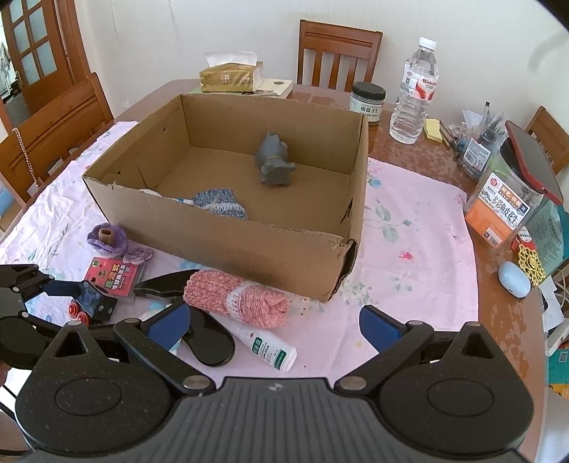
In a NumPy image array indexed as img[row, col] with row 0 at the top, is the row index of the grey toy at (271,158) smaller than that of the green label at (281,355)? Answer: Yes
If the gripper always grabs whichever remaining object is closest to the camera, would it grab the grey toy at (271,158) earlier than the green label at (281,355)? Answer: No
